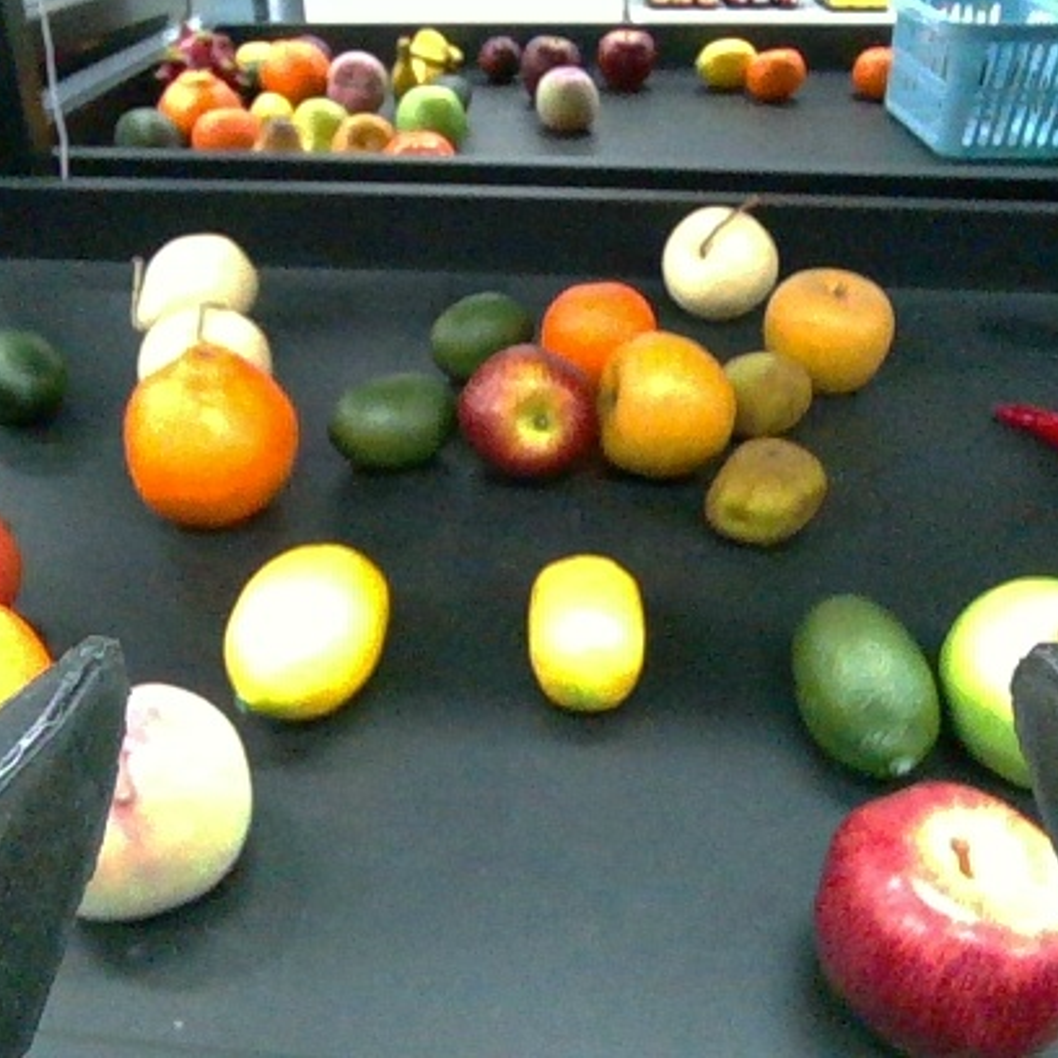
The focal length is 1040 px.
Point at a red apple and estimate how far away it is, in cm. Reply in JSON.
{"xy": [952, 924], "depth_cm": 31.2}
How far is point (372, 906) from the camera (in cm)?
40.3
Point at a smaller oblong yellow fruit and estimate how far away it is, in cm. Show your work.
Position in the image: (587, 634)
Edges: (525, 634), (646, 634)
Size in the image = 646 - 525 = 121 px
True size ≈ 5.7 cm
Depth = focal length * true size / size in the image = 1040 * 5.7 / 121 = 49.0 cm
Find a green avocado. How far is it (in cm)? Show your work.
Position in the image: (864, 683)
Edges: (794, 687), (937, 687)
Size in the image = 937 - 794 = 143 px
True size ≈ 5.9 cm
Depth = focal length * true size / size in the image = 1040 * 5.9 / 143 = 42.9 cm
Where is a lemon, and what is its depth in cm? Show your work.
Position in the image: (307, 628)
Edges: (277, 720), (336, 543)
Size in the image = sqrt((336 - 277)^2 + (720 - 543)^2) = 187 px
True size ≈ 9.2 cm
Depth = focal length * true size / size in the image = 1040 * 9.2 / 187 = 51.2 cm
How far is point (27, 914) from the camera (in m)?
0.082
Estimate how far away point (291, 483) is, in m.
0.655
